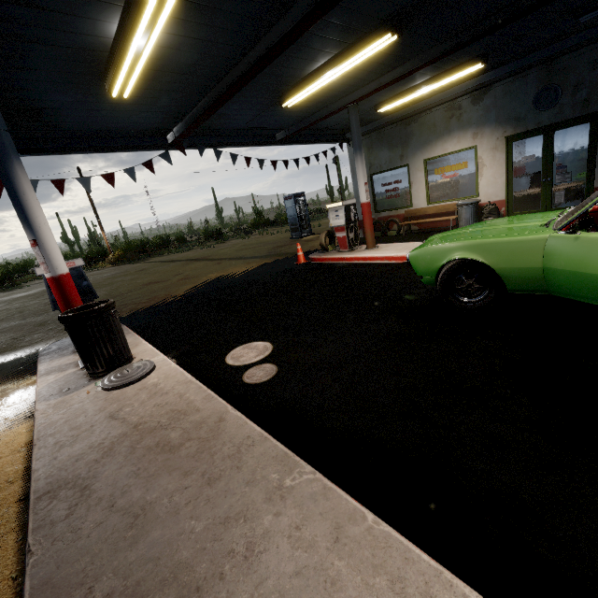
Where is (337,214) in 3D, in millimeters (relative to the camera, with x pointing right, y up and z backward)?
(1181, 2576, -9109)

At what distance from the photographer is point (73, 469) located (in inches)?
92.5

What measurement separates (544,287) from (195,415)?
390 centimetres

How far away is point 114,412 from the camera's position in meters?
3.04

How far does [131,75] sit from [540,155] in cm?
1009

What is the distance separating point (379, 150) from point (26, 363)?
12513 millimetres

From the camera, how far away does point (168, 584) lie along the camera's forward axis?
1434 mm

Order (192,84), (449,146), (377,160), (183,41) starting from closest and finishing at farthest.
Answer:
(183,41) < (192,84) < (449,146) < (377,160)

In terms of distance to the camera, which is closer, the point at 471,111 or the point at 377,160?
the point at 471,111

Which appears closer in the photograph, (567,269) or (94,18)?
(567,269)

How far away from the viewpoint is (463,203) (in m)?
9.45

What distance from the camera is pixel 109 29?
3674 mm

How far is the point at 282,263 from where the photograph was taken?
11.0m

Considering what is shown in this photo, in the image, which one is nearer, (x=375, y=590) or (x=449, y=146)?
(x=375, y=590)

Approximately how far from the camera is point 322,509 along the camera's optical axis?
163 centimetres

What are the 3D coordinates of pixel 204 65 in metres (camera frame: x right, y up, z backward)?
(-1.57, 3.85, -4.94)

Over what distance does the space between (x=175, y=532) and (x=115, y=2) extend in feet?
16.5

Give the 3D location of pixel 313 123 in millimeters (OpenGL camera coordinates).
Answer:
(437, 5292, -9031)

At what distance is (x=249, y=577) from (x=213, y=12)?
5514mm

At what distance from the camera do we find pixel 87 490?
83.3 inches

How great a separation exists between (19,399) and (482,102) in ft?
41.9

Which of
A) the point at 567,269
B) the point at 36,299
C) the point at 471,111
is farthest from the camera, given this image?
the point at 36,299

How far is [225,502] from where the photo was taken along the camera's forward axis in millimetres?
1797
